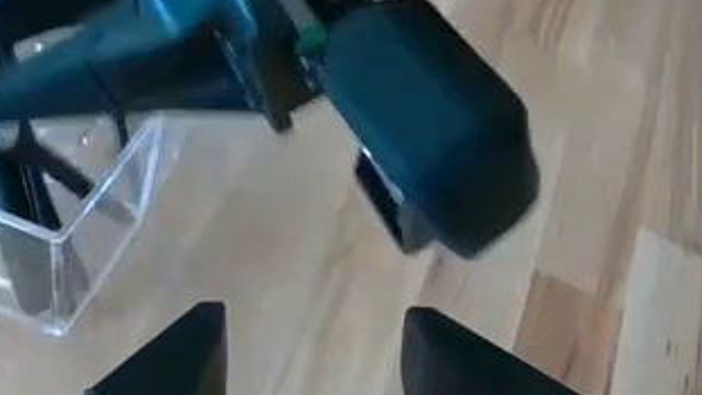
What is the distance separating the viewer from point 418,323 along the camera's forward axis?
0.102 meters

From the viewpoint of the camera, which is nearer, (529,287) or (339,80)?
(339,80)

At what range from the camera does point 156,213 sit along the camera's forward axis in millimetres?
286

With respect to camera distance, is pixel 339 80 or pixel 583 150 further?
pixel 583 150

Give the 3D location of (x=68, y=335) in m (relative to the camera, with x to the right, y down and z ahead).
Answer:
(-0.101, 0.049, 0.250)

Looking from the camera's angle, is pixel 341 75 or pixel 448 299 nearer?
pixel 341 75

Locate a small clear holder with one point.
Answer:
(23, 233)

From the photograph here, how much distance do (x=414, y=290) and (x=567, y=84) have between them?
160mm

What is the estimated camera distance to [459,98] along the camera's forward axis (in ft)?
0.437

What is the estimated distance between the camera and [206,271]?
0.280 meters

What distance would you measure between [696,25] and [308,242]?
298 millimetres

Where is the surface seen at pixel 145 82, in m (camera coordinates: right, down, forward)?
(-0.051, -0.029, 0.178)

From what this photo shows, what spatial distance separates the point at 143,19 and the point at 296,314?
0.481 ft

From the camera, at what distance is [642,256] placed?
0.353 m

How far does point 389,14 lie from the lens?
0.462 ft

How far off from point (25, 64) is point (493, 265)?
214mm

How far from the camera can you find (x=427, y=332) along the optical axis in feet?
0.322

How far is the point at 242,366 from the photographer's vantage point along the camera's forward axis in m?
0.265
